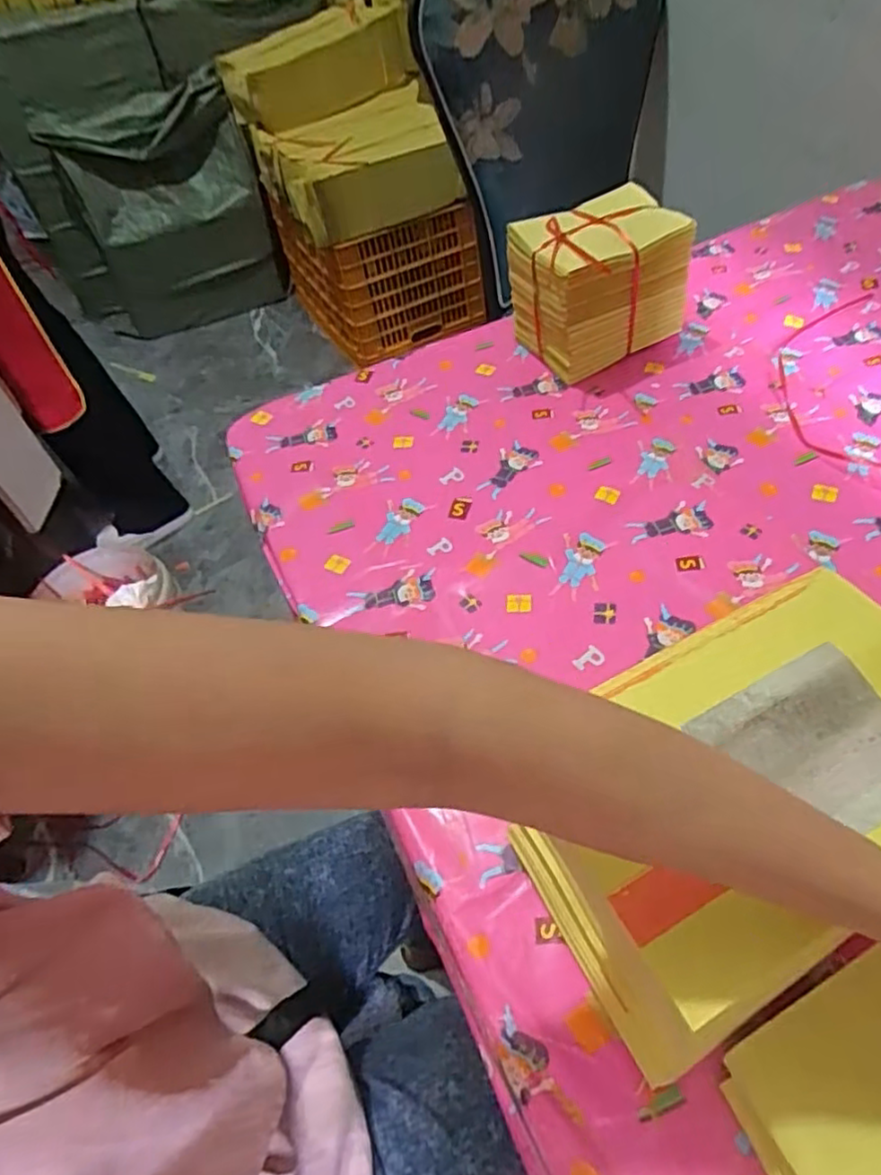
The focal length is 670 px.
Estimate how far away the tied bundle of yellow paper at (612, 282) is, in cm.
75.0
